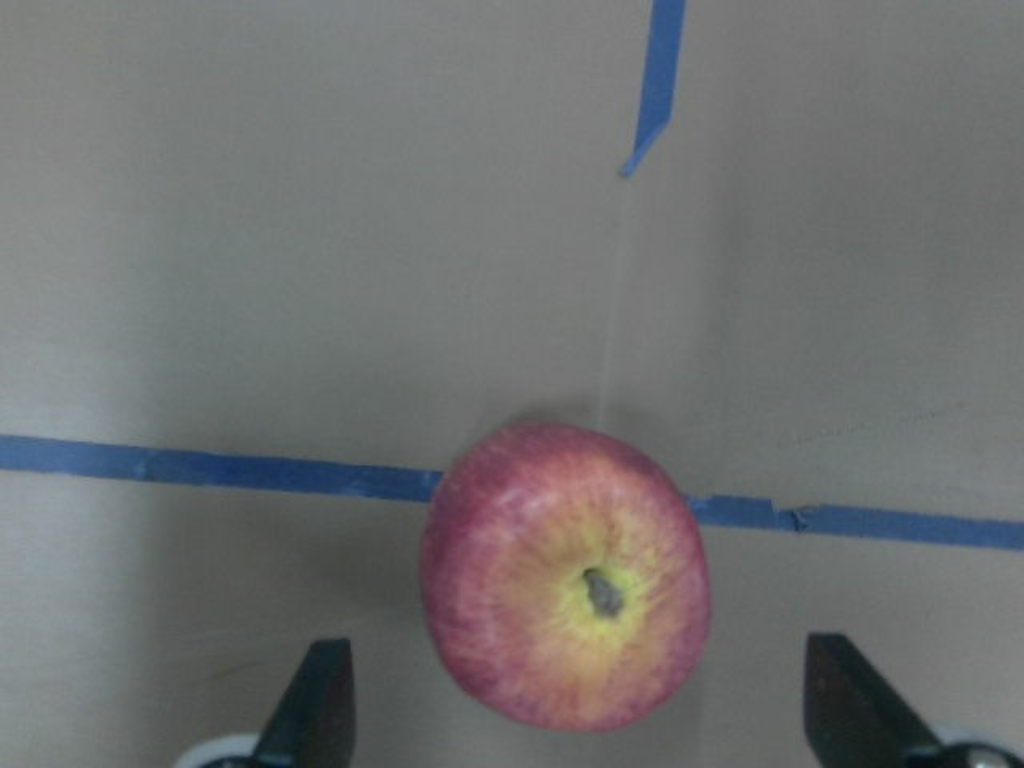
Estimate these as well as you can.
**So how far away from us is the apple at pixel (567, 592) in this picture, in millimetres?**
The apple at pixel (567, 592) sits about 165 mm away.

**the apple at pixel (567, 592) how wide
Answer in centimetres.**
6.8 cm wide.

